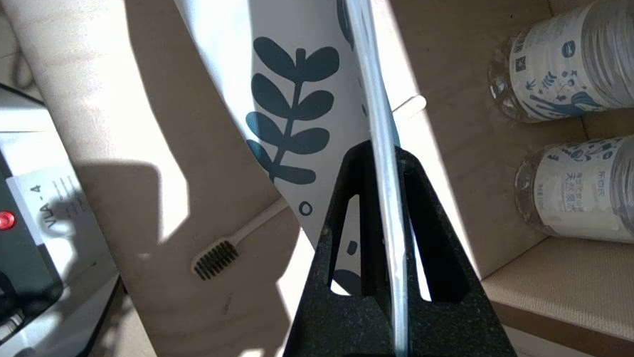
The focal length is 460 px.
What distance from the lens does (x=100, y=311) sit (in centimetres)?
70.0

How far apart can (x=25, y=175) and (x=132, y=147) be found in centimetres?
51.4

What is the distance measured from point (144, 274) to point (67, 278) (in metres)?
0.510

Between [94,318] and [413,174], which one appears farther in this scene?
[94,318]

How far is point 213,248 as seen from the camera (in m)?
0.246

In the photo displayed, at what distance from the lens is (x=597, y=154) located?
279 millimetres

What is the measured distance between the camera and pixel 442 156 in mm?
314

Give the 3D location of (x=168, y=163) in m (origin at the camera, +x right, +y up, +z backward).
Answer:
(-0.078, 0.008, -0.248)

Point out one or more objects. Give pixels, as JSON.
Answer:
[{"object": "bag", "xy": [297, 16]}]

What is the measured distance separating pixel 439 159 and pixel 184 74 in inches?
6.80

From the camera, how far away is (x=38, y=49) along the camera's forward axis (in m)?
0.236

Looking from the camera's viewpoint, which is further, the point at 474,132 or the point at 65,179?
the point at 65,179

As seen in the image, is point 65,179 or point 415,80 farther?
point 65,179

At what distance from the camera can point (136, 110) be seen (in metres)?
0.242

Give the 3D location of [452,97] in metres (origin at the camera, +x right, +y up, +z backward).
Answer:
(0.096, 0.057, -0.318)

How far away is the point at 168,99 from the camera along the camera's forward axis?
248 mm

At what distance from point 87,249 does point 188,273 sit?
0.514 m

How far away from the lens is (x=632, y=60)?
0.773 feet
